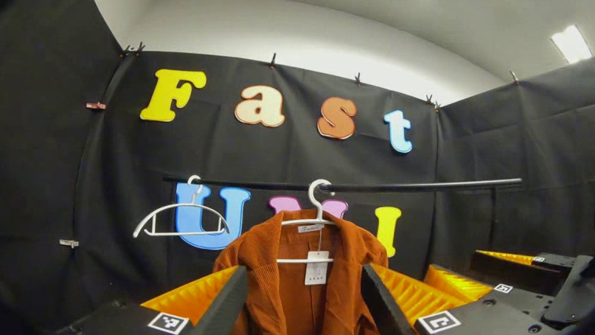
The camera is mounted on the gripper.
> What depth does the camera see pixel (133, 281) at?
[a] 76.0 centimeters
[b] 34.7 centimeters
a
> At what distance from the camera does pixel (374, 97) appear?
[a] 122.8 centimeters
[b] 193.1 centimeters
a
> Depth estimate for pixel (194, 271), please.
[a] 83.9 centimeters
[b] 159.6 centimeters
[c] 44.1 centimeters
a
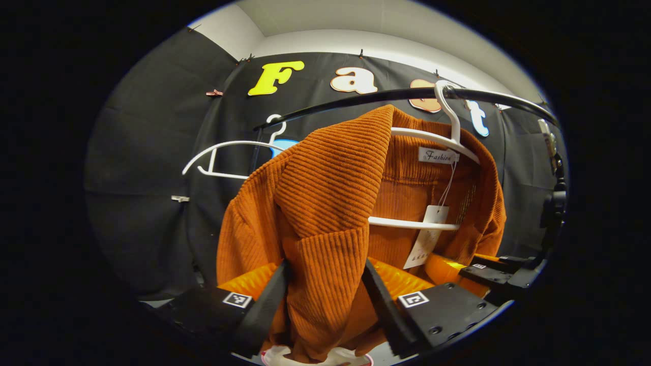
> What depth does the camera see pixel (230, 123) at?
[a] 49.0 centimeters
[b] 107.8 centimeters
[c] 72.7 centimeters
c
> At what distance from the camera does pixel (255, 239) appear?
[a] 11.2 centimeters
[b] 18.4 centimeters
a
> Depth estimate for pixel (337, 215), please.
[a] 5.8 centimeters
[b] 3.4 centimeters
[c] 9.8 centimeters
c
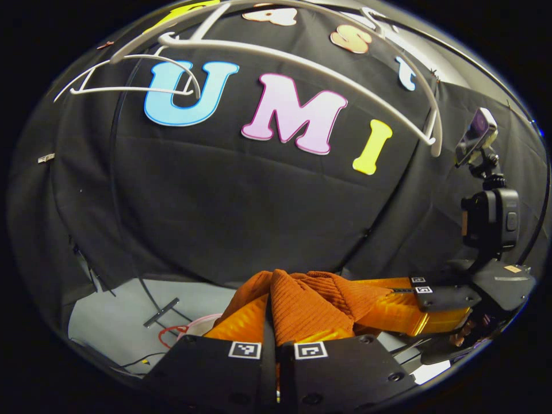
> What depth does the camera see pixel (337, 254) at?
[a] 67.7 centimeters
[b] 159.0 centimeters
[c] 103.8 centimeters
c
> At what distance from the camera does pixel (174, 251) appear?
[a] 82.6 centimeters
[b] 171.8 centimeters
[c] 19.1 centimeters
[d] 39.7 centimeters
a
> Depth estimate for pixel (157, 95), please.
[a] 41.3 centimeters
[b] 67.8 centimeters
a
